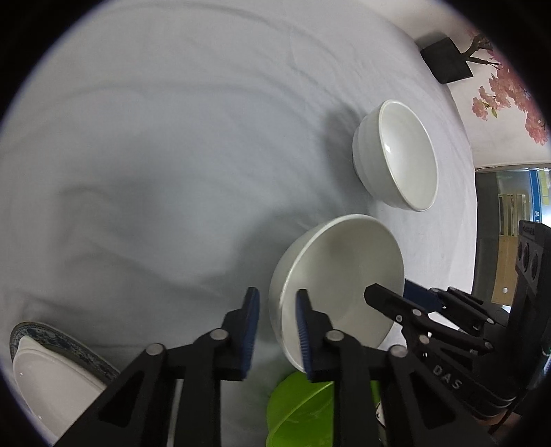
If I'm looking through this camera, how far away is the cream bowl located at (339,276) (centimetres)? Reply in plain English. Seen from the camera, the cream bowl located at (339,276) lies at a depth of 16.9 centimetres.
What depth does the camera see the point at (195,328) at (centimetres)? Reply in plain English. The distance between the lens and the point at (195,328) is 13.0 centimetres.
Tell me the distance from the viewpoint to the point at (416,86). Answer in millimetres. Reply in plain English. The point at (416,86) is at a depth of 256 millimetres.
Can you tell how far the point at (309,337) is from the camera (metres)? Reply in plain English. The distance between the lens and the point at (309,337) is 0.076 metres.
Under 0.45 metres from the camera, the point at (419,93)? yes
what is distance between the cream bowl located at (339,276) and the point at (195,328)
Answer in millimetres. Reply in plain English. The vector from the cream bowl located at (339,276) to the point at (195,328) has a length of 122 millimetres.
